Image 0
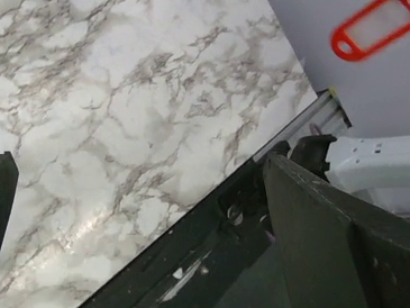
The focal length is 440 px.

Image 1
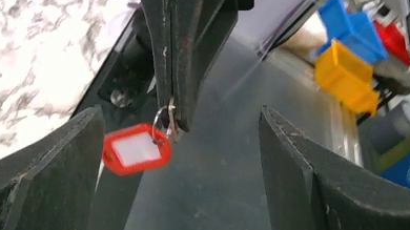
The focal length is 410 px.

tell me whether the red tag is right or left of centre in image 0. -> right
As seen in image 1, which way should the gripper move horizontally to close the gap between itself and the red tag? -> left
